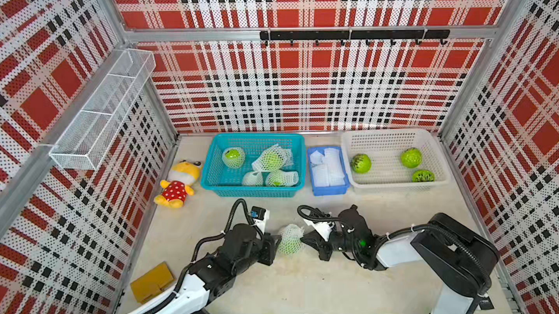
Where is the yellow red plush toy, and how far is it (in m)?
(185, 173), 1.034 m
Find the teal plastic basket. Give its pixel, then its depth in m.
(257, 164), 0.997 m
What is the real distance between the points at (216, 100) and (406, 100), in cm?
77.3
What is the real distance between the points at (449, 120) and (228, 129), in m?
0.947
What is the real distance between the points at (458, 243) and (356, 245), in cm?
24.8
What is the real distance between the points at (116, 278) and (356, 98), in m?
1.056
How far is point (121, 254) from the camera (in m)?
0.915
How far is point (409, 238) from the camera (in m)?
0.571
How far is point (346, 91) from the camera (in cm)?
113.1
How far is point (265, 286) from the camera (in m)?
0.840
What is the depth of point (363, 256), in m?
0.717
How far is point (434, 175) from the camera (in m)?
1.014
